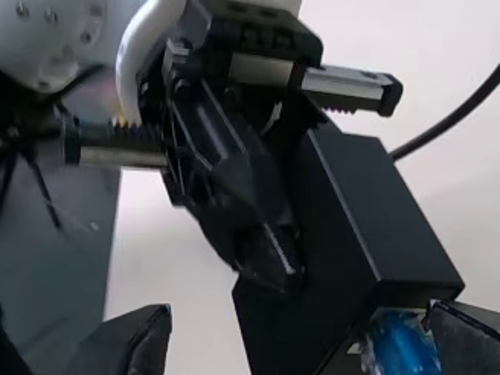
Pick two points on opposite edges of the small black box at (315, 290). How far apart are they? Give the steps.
Physical span ~ 5.5 cm
Endpoints: (250, 366), (406, 186)
Apparent span = sqrt((406 - 250)**2 + (366 - 186)**2) = 238 px
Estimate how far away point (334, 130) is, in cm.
13.3
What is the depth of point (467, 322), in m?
0.090
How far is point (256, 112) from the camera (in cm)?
16.5
